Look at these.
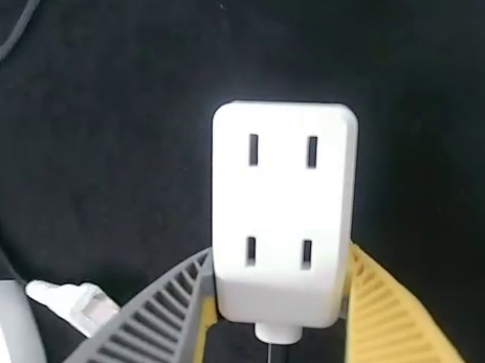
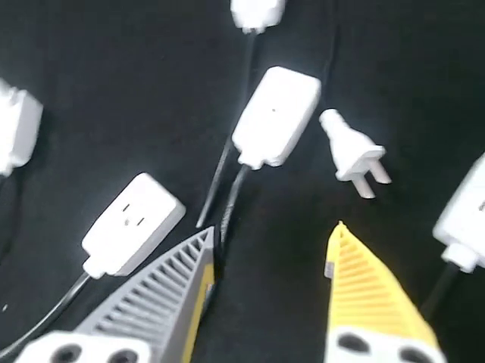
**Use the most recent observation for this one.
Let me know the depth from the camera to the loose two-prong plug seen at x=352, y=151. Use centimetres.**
17.0 cm

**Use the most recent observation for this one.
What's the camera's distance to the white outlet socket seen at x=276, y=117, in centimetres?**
18.0 cm

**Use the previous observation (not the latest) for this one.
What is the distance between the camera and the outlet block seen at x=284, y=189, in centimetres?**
10.9 cm

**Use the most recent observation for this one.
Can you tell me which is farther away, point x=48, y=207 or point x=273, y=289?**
point x=48, y=207

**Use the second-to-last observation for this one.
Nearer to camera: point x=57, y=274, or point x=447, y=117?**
point x=447, y=117

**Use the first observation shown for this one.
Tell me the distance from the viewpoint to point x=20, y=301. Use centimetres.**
19.6 cm

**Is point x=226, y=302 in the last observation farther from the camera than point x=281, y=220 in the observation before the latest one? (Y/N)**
Y

